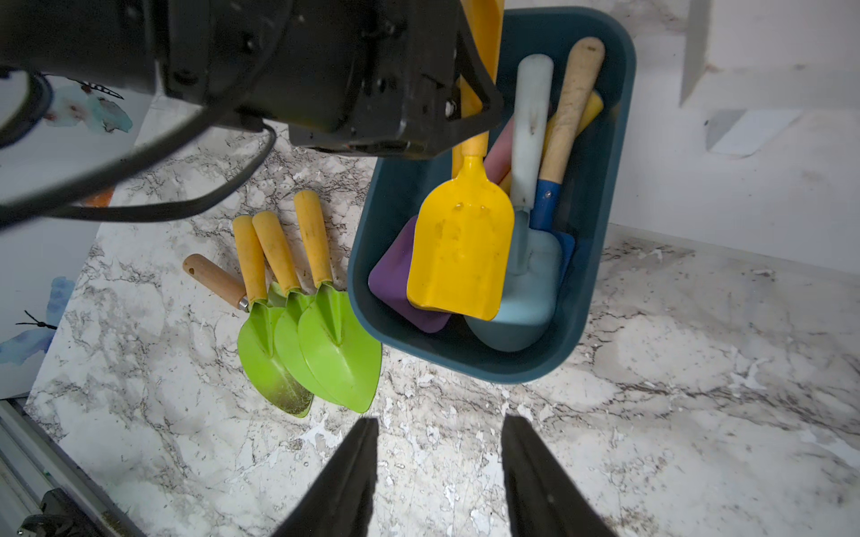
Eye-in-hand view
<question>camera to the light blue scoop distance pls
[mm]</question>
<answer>217</answer>
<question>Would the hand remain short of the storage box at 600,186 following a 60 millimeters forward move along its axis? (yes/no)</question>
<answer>yes</answer>
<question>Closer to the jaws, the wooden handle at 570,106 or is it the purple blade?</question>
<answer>purple blade</answer>
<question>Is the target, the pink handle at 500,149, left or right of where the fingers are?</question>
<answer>right</answer>
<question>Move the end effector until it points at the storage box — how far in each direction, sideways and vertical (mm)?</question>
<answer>105 to the right and 45 up</answer>
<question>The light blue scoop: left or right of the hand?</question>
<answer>right</answer>
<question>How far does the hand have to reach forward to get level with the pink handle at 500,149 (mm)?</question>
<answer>194</answer>
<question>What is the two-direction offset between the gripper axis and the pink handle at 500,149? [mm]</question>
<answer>53 to the right and 58 up</answer>
